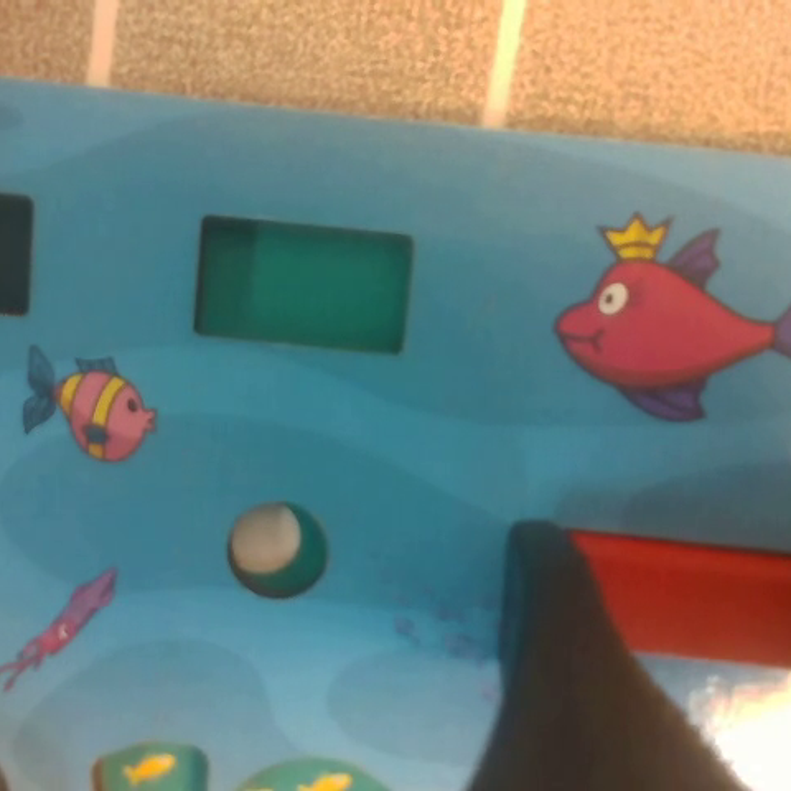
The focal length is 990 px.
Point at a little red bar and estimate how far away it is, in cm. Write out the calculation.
Location: (696, 595)
Edges: (697, 657), (710, 548)
Size in the image = √((710 − 697)² + (657 − 548)²) = 110 px
Actual size ≈ 1.3 cm
Depth = focal length × actual size ÷ size in the image = 990 × 1.3 ÷ 110 = 11.7 cm
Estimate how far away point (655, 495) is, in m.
0.123
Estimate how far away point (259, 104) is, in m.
0.121
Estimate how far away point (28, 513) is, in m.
0.126
